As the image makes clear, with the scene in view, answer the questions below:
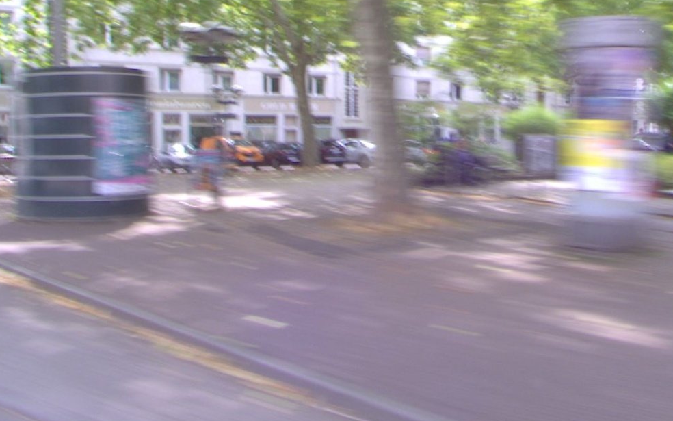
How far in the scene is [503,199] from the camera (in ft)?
48.2

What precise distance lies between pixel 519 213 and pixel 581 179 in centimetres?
457

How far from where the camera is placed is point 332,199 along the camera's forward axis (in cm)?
1616

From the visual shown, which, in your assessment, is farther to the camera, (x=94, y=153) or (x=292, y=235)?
(x=94, y=153)

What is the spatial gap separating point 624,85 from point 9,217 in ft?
39.4

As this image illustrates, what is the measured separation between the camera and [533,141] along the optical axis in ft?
66.3

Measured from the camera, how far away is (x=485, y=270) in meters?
7.40

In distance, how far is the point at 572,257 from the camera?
317 inches

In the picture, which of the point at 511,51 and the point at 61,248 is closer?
the point at 61,248

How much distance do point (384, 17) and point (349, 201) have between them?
5.81m

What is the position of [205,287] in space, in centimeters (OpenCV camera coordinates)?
(-132, 76, 724)

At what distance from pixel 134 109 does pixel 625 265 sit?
9.39m

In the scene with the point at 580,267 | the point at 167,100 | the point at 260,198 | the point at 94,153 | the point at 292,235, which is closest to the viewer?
the point at 580,267

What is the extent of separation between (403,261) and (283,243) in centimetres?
253

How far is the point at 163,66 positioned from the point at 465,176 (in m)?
36.8

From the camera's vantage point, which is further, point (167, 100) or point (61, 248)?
point (167, 100)

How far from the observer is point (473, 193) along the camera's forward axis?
16036mm

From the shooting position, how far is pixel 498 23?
58.3 feet

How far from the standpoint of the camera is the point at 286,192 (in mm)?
18327

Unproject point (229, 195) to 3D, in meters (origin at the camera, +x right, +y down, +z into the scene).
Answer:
(-2.79, -0.41, 18.39)

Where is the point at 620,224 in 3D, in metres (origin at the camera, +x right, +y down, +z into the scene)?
(3.43, 0.17, 7.77)

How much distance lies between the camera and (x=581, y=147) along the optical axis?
26.1 feet

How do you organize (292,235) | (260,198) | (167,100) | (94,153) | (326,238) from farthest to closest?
(167,100)
(260,198)
(94,153)
(292,235)
(326,238)
